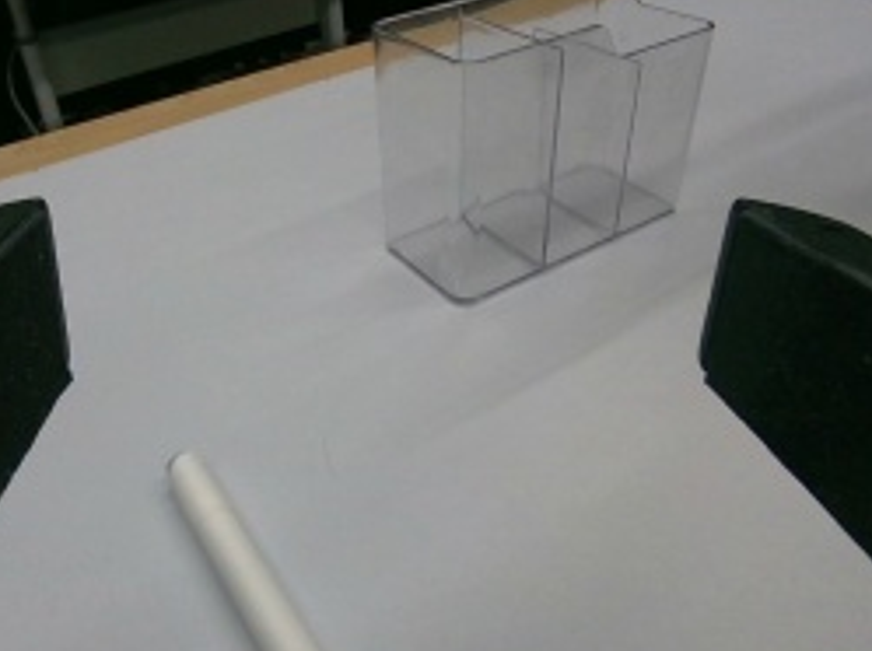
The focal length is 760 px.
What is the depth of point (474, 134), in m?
0.269
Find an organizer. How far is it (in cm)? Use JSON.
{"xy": [541, 75], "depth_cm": 26.8}
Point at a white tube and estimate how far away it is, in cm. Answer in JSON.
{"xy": [288, 645], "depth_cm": 19.0}
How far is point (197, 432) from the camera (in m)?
0.266
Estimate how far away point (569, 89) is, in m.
0.279
